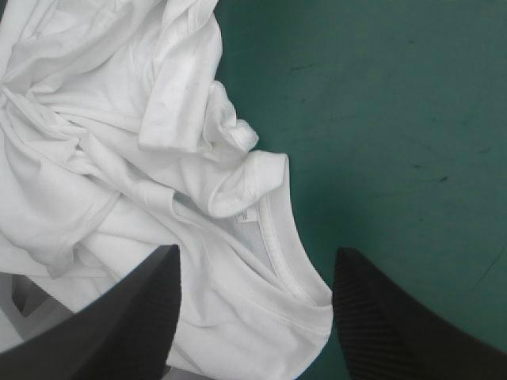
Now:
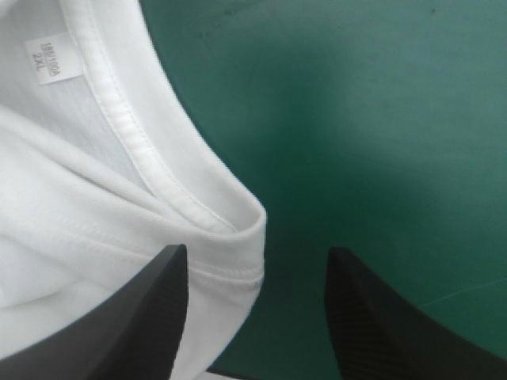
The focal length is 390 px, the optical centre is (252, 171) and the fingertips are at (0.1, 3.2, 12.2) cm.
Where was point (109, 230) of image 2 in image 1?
[256, 296]
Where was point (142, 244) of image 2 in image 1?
[271, 305]
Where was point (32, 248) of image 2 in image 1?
[221, 299]
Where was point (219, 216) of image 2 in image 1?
[310, 297]
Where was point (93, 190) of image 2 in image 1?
[254, 275]
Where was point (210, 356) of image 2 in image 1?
[295, 373]
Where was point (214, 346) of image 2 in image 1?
[298, 368]
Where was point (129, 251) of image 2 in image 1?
[264, 308]
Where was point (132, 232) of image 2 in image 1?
[267, 298]
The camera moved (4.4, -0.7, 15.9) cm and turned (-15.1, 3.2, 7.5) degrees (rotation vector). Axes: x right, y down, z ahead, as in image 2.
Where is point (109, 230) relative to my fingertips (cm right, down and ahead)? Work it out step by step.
Same point in image 1: (256, 296)
Lens distortion: small
Corrected for the turn = (256, 296) rotated by (15.1, -3.2, -7.5) degrees = (243, 189)
Shift in x = 243 - 109 = 134 px
Pixels from centre = 243 - 252 = -9 px
Depth = (focal length * move right - pixels from centre * move ahead) / shift = (390 * 4.4 - (-9) * 15.9) / 134 = (1716 - (-143.1)) / 134 = 1859.1 / 134 = 13.9 cm
Right of the camera = (x - centre x) * depth / focal length = (109 - 252) * 13.9 / 390 = -5.1 cm
Down from the camera = (y - centre y) * depth / focal length = (230 - 171) * 13.9 / 390 = 2.1 cm
From the fingertips = (right, down, depth) - fingertips = (-5.1, 2.1, 13.9) - (0.1, 3.2, 12.2) = (-5.2, -1.1, 1.7) cm
Between the fingers? no
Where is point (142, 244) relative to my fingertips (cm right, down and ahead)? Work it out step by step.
Same point in image 1: (271, 305)
Lens distortion: small
Corrected for the turn = (271, 305) rotated by (15.1, -3.2, -7.5) degrees = (259, 195)
Shift in x = 259 - 142 = 117 px
Pixels from centre = 259 - 252 = 7 px
Depth = (focal length * move right - pixels from centre * move ahead) / shift = (390 * 4.4 - 7 * 15.9) / 117 = (1716 - 111.3) / 117 = 1604.7 / 117 = 13.7 cm
Right of the camera = (x - centre x) * depth / focal length = (142 - 252) * 13.7 / 390 = -3.9 cm
Down from the camera = (y - centre y) * depth / focal length = (244 - 171) * 13.7 / 390 = 2.6 cm
From the fingertips = (right, down, depth) - fingertips = (-3.9, 2.6, 13.7) - (0.1, 3.2, 12.2) = (-4.0, -0.6, 1.5) cm
Between the fingers? no
